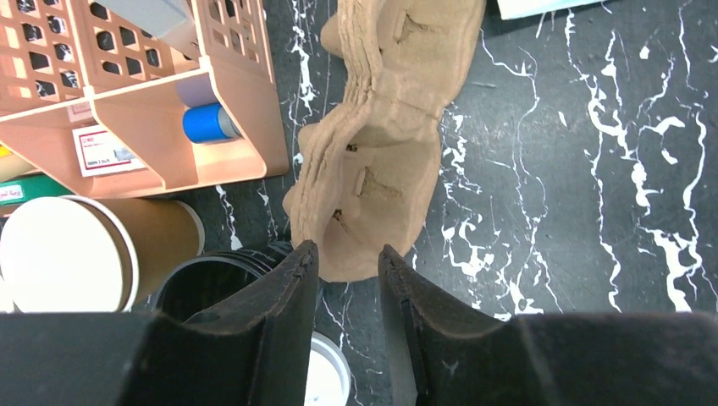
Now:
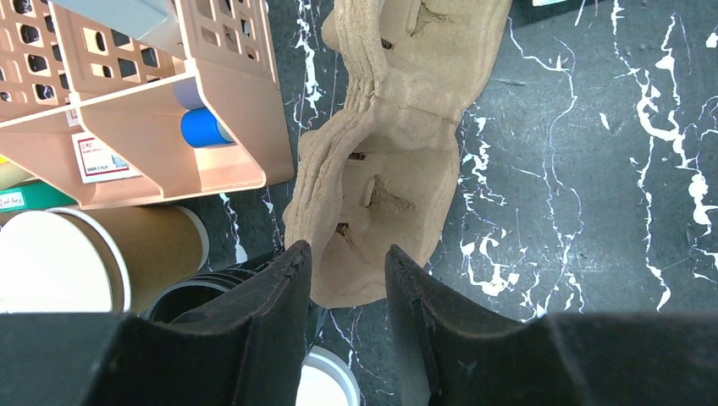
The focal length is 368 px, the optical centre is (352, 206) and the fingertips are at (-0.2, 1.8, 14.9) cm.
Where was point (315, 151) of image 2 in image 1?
[320, 138]
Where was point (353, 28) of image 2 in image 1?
[355, 31]
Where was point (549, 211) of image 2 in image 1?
[518, 197]
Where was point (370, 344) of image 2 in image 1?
[360, 326]
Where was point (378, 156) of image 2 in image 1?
[368, 149]
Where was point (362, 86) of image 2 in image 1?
[360, 82]
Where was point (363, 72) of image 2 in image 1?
[362, 70]
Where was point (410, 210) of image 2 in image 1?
[397, 197]
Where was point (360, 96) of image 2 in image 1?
[358, 90]
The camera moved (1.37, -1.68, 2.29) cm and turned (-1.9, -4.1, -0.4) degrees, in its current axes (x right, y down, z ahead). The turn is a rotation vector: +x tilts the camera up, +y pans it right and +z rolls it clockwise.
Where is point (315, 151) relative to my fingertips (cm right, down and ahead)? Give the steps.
In image 1: (320, 138)
Lens distortion: small
With the camera's turn undone = (320, 138) rotated by (1.9, 4.1, 0.4) degrees = (347, 125)
Shift in x = 347 − 315 = 32 px
Pixels from centre = 347 − 352 = -5 px
Depth = (focal length × move right − pixels from centre × move ahead) ÷ shift = (368 × 1.37 − (-5) × 2.29) ÷ 32 = (504.16 − (-11.45)) ÷ 32 = 515.61 ÷ 32 = 16.1 cm
Right of the camera = (x − centre x) × depth ÷ focal length = (315 − 352) × 16.1 ÷ 368 = -1.6 cm
Down from the camera = (y − centre y) × depth ÷ focal length = (151 − 206) × 16.1 ÷ 368 = -2.4 cm
From the fingertips = (right, down, depth) − fingertips = (-1.6, -2.4, 16.1) − (-0.2, 1.8, 14.9) = (-1.4, -4.2, 1.2) cm
Is that point where the fingertips would close? no
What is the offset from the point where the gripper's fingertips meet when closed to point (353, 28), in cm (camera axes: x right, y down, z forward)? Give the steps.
In image 1: (355, 31)
Lens distortion: small
With the camera's turn undone = (355, 31) rotated by (1.9, 4.1, 0.4) degrees = (383, 15)
Shift in x = 383 − 353 = 30 px
Pixels from centre = 383 − 352 = 31 px
Depth = (focal length × move right − pixels from centre × move ahead) ÷ shift = (368 × 1.37 − 31 × 2.29) ÷ 30 = (504.16 − 70.99) ÷ 30 = 433.17 ÷ 30 = 14.4 cm
Right of the camera = (x − centre x) × depth ÷ focal length = (353 − 352) × 14.4 ÷ 368 = 0.0 cm
Down from the camera = (y − centre y) × depth ÷ focal length = (28 − 206) × 14.4 ÷ 368 = -7.0 cm
From the fingertips = (right, down, depth) − fingertips = (0.0, -7.0, 14.4) − (-0.2, 1.8, 14.9) = (0.2, -8.8, -0.5) cm
Is that point where the fingertips would close? no
